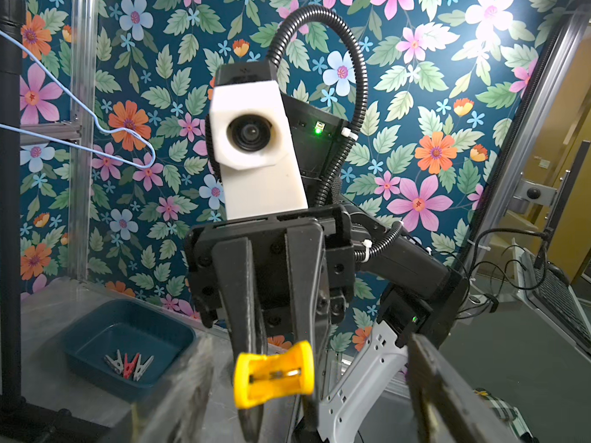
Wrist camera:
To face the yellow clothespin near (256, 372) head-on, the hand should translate 2.0 centimetres to the left and 0.8 centimetres down.
